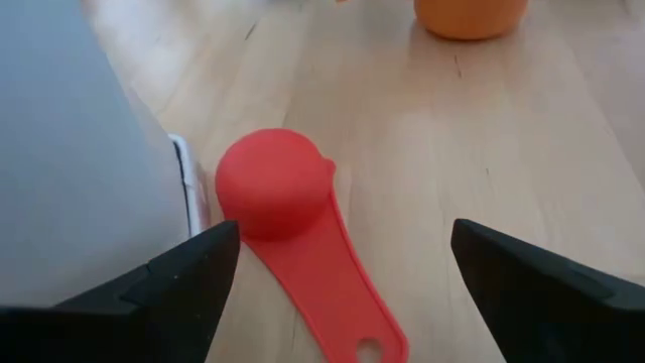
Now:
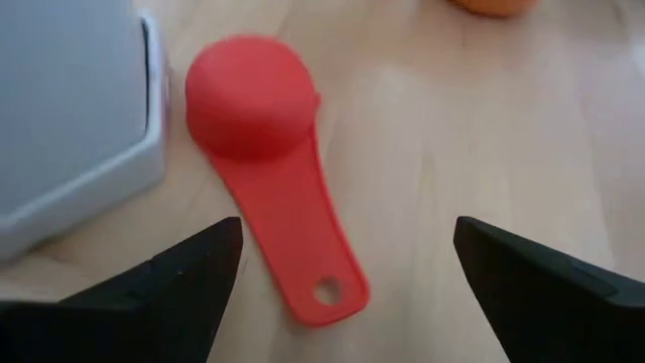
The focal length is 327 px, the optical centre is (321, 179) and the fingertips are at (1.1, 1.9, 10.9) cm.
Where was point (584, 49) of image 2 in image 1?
[588, 43]
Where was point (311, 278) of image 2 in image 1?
[352, 342]
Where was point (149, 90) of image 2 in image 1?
[188, 199]
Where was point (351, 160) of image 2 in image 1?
[371, 218]
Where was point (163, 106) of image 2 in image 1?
[201, 208]
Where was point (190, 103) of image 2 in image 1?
[220, 203]
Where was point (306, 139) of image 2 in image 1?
[327, 205]
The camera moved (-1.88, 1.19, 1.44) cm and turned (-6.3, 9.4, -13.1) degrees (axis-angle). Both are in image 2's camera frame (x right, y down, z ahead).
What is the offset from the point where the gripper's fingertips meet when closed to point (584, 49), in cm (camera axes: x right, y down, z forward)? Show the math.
In image 1: (588, 43)
Lens distortion: small
With the camera's turn undone = (588, 43) rotated by (6.3, -9.4, 13.1) degrees = (542, 73)
Parallax in x = 542 - 584 = -42 px
Pixels from centre = 542 - 321 = 221 px
Depth = (focal length * move right - pixels from centre * move ahead) / parallax = (327 * (-1.88) - 221 * 1.44) / (-42) = (-614.76 - 318.24) / (-42) = -933 / (-42) = 22.2 cm
Right of the camera ~ 18.1 cm
Down from the camera ~ -8.9 cm
Offset = (right, down, depth) - fingertips = (18.1, -8.9, 22.2) - (1.1, 1.9, 10.9) = (17.0, -10.8, 11.3) cm
Between the fingers? no
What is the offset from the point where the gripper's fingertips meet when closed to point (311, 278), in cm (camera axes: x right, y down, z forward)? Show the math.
In image 1: (352, 342)
Lens distortion: small
With the camera's turn undone = (352, 342) rotated by (6.3, -9.4, 13.1) degrees = (266, 297)
Parallax in x = 266 - 311 = -45 px
Pixels from centre = 266 - 321 = -55 px
Depth = (focal length * move right - pixels from centre * move ahead) / parallax = (327 * (-1.88) - (-55) * 1.44) / (-45) = (-614.76 - (-79.2)) / (-45) = -535.56 / (-45) = 11.9 cm
Right of the camera = (x - centre x) * depth / focal length = (311 - 321) * 11.9 / 327 = -0.4 cm
Down from the camera = (y - centre y) * depth / focal length = (278 - 179) * 11.9 / 327 = 3.6 cm
Offset = (right, down, depth) - fingertips = (-0.4, 3.6, 11.9) - (1.1, 1.9, 10.9) = (-1.5, 1.7, 1.0) cm
Between the fingers? no
